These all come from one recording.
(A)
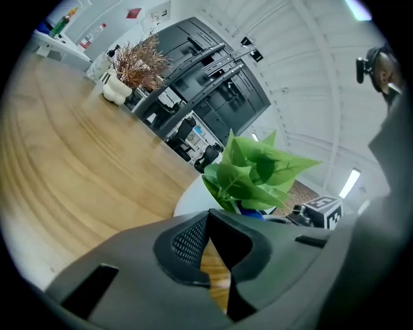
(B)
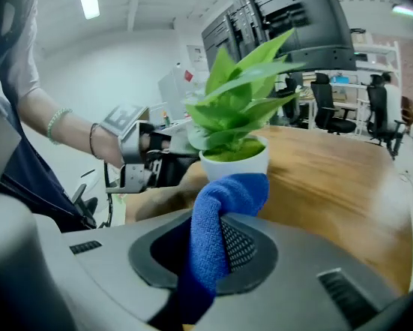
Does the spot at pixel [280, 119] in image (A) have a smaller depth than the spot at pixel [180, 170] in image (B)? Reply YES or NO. NO
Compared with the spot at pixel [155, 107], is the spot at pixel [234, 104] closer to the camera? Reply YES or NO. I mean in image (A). YES
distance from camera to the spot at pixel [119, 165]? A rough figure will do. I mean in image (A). 128 millimeters
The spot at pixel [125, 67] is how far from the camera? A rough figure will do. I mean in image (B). 1199 millimeters
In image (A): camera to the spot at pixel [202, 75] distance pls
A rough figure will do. 546 millimeters
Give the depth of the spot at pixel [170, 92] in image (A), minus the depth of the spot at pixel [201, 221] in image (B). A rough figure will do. 1118 millimeters
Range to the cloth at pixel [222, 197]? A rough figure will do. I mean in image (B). 105 millimeters
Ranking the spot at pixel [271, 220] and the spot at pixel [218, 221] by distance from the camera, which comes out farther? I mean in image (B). the spot at pixel [271, 220]
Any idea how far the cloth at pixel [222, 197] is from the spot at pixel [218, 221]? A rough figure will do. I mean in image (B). 23 millimeters
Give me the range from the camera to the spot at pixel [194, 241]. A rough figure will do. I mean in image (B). 80 millimeters
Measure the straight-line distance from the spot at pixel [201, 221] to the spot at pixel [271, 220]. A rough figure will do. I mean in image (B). 106 millimeters
